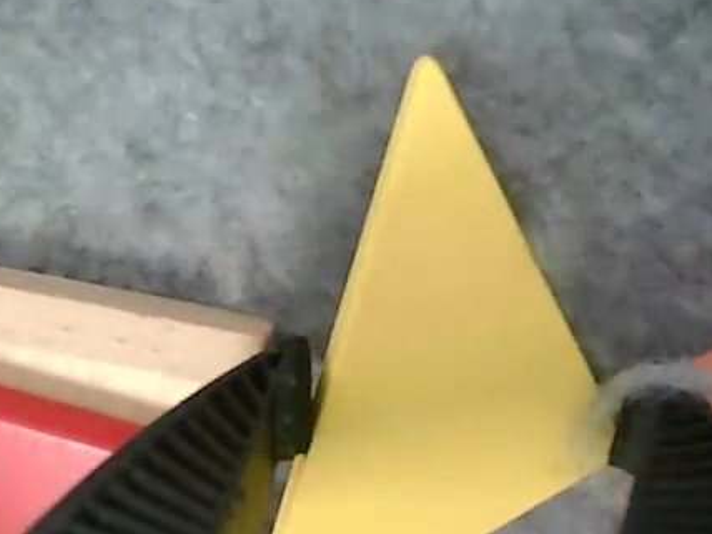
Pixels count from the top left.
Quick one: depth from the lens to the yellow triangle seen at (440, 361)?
around 11.7 centimetres
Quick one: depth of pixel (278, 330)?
around 13.3 centimetres
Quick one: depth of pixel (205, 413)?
around 10.7 centimetres
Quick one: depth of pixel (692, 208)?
around 12.0 centimetres
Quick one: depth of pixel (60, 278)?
around 13.3 centimetres
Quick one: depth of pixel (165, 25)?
around 12.2 centimetres
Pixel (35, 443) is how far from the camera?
around 12.9 centimetres
